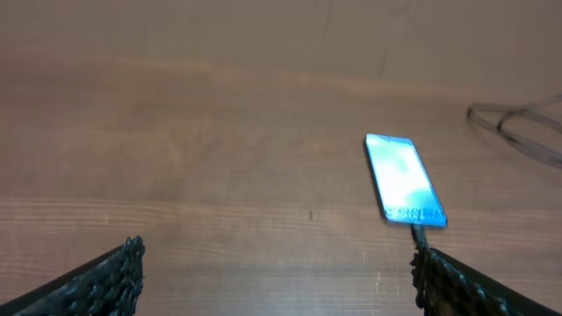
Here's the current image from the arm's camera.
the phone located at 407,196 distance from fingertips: 0.30 m
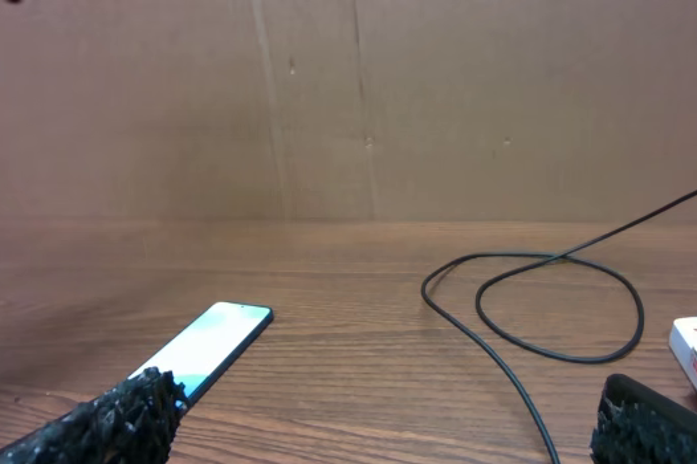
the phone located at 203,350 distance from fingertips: 0.35 m
